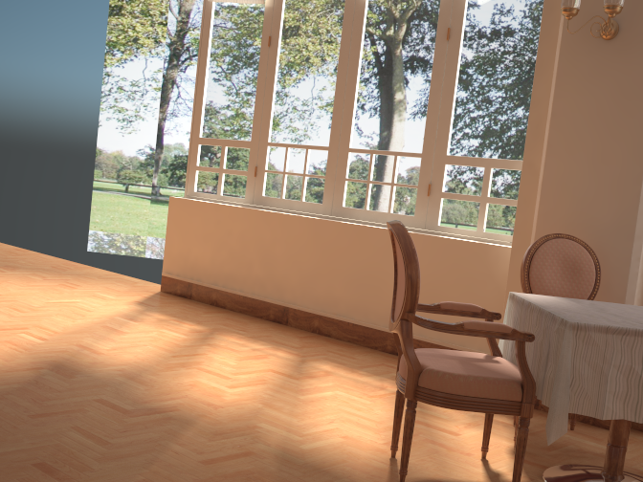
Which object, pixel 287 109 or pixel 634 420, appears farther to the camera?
pixel 287 109

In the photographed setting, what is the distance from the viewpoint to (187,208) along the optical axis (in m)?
6.95

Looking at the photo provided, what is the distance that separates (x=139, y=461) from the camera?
2.96 meters

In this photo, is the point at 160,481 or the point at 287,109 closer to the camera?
the point at 160,481

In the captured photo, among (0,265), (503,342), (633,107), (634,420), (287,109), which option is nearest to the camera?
(634,420)

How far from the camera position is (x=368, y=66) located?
19.3 feet

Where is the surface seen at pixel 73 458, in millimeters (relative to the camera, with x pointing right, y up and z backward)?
(-850, -746, -2920)

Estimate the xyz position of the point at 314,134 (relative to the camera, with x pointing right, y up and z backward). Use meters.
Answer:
(-0.05, 0.78, -6.22)

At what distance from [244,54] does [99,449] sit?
4335mm

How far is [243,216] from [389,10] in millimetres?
1875

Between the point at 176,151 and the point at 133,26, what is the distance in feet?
6.40

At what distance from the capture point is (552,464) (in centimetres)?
343

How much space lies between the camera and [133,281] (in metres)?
7.58

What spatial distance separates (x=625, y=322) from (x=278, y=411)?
1.62 m

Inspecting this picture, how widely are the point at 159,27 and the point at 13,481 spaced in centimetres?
1103

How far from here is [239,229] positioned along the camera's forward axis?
6.51m

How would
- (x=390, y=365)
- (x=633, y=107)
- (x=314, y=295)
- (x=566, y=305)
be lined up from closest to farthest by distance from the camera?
(x=566, y=305), (x=633, y=107), (x=390, y=365), (x=314, y=295)

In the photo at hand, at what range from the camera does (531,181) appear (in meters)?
4.60

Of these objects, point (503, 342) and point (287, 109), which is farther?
point (287, 109)

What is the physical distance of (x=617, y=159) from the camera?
411cm

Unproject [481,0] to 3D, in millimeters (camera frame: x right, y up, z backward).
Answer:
(997, 1494, -5281)

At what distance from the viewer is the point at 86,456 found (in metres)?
2.95

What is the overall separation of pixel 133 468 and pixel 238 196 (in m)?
4.04
